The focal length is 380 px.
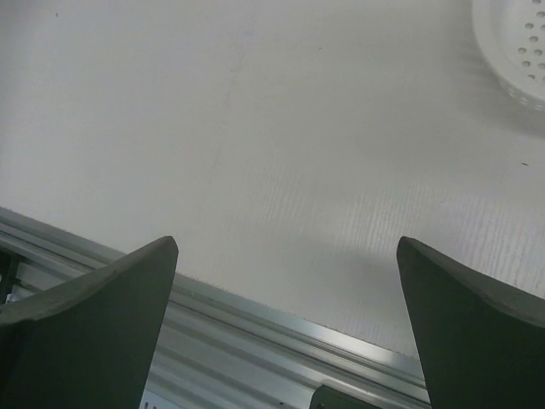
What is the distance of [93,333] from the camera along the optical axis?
3.38 inches

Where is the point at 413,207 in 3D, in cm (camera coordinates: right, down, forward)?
(13.0, 0.3, 34.8)

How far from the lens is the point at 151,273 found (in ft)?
0.393

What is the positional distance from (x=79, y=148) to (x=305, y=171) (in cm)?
29.9

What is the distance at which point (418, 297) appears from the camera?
0.121m

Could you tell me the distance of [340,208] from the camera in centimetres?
37.1

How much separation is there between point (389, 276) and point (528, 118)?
18.4cm

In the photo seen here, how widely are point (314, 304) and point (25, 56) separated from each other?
1.695 feet

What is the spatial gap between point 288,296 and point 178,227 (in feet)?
0.478

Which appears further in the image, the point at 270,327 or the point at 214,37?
the point at 214,37

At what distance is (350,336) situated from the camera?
14.12 inches

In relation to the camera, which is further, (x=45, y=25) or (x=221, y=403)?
(x=45, y=25)

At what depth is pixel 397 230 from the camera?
351 millimetres

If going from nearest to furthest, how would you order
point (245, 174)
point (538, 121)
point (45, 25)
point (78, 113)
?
point (538, 121)
point (245, 174)
point (78, 113)
point (45, 25)

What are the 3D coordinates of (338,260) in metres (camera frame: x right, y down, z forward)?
(0.064, 0.053, 0.368)

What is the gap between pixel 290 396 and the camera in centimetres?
36.8

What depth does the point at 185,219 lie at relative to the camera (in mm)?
429

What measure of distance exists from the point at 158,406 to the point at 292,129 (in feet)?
1.079

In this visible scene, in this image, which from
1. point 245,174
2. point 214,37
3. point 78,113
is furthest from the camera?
point 78,113

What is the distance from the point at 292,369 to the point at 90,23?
49.3 centimetres

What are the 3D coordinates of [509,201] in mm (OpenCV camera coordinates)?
(204, -3, 322)

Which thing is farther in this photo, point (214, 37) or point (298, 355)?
point (214, 37)

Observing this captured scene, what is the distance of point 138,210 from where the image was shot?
0.452m
